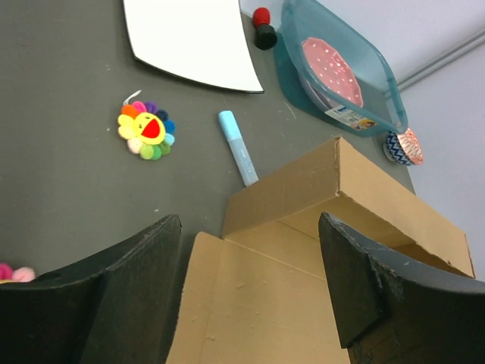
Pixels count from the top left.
If you read the photo like a line of English text, does the sunflower toy come after or before the middle?
Answer: before
Suppose the image is cut in two down the middle and only the left piece is saved. Is the sunflower toy in the saved piece?
Answer: yes
